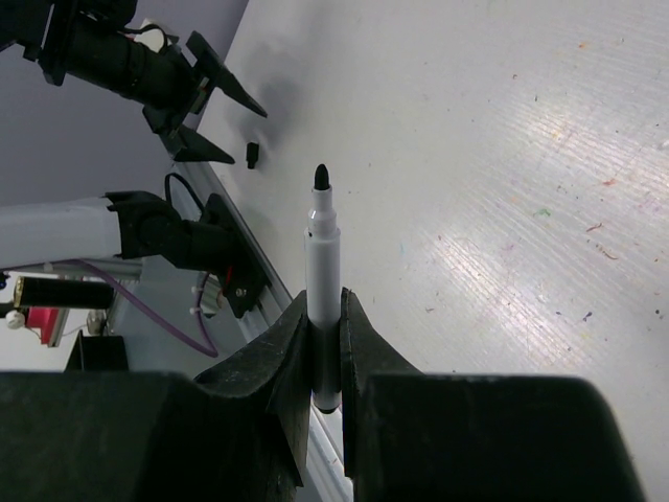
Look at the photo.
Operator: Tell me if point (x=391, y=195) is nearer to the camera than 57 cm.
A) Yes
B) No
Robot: A) Yes
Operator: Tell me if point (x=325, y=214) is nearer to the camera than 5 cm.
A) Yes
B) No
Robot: B) No
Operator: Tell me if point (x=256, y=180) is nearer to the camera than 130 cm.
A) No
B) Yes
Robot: B) Yes
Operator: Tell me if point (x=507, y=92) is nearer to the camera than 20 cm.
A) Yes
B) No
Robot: B) No
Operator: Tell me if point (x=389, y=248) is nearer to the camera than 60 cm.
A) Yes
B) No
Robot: A) Yes
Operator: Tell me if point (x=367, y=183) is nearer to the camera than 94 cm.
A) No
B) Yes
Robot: B) Yes
